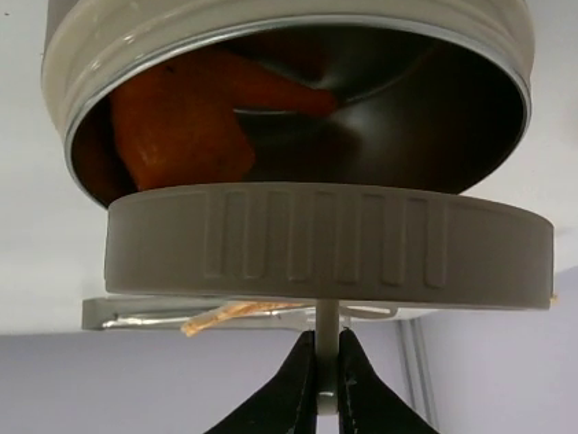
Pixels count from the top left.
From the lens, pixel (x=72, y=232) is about 314 mm away.
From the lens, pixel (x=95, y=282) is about 415 mm away.
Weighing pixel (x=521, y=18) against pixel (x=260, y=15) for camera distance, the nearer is pixel (x=260, y=15).
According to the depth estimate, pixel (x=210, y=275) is 97 mm from the camera.
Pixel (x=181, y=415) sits 642 mm from the camera.
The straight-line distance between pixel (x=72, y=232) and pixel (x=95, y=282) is 111 mm.
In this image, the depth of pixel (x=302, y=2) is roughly 83 mm.
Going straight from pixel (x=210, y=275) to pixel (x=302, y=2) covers 48 mm.
